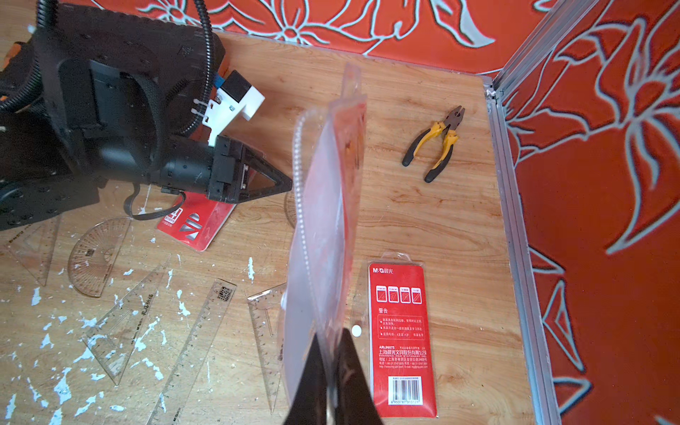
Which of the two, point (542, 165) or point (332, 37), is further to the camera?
point (332, 37)

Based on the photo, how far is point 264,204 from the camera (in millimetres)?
355

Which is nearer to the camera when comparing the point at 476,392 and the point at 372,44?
the point at 476,392

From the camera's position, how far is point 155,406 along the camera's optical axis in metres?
0.262

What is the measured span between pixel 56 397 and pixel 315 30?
63.3cm

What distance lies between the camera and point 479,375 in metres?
0.300

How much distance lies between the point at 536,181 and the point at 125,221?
63.8 cm

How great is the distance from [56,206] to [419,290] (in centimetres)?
39.1

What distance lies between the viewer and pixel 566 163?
0.355m

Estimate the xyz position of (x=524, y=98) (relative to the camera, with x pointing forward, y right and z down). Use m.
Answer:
(0.451, 0.364, -0.191)

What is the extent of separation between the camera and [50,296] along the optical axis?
0.289m

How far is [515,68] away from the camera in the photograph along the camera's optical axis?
1.566ft

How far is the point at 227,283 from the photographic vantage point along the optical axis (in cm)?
31.3

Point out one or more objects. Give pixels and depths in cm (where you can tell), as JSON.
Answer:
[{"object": "red card", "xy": [194, 225], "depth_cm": 33.3}, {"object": "clear straight ruler", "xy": [194, 349]}]

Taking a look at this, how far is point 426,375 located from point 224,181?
1.045ft

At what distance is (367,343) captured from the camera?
0.300 m

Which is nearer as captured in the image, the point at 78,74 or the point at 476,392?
the point at 78,74

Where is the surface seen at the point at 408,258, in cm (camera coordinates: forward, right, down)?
(34.4, 11.0, 6.9)
